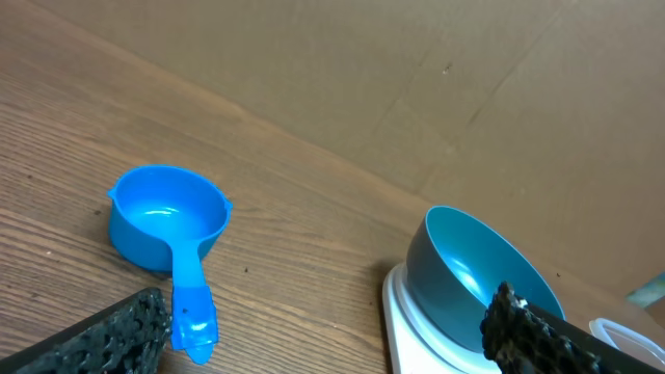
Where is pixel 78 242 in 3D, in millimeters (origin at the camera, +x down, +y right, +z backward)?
(41, -192, -250)

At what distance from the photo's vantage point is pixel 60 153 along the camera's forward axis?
1.004ft

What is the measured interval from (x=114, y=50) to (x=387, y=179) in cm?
50.0

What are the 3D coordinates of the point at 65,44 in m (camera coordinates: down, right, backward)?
(-0.195, -0.364, -0.453)

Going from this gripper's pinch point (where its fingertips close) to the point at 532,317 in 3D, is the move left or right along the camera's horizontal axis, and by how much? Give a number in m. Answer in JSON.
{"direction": "right", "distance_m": 0.047}

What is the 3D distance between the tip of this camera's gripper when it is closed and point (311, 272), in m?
0.264

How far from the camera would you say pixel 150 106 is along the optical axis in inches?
17.30

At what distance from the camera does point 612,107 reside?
605 mm

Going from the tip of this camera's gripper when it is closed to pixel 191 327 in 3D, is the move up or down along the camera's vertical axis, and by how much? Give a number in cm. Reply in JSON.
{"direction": "down", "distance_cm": 4.7}

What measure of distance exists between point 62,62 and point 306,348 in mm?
449

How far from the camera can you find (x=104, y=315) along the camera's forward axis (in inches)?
2.92

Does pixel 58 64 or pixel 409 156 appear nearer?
pixel 58 64

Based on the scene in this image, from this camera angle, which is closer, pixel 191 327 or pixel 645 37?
pixel 191 327

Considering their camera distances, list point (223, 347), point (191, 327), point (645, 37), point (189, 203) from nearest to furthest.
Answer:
point (191, 327), point (223, 347), point (189, 203), point (645, 37)

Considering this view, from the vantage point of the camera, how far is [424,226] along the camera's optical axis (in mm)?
336

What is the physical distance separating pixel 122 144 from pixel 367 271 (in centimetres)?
30.6

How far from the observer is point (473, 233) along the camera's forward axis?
416mm

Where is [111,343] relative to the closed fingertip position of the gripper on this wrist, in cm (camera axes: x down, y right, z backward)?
(0.1, -4.8, 2.2)

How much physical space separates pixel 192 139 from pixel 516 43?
52.3cm

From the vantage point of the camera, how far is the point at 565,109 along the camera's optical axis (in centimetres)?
60.5

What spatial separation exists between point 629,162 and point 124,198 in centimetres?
85.4

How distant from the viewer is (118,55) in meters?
0.502

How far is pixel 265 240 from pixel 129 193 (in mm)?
137

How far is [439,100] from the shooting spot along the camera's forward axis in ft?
1.942

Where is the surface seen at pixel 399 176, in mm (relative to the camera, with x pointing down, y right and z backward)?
(-23, 129, -666)

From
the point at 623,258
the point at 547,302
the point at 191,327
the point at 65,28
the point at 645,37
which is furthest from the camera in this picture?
the point at 623,258
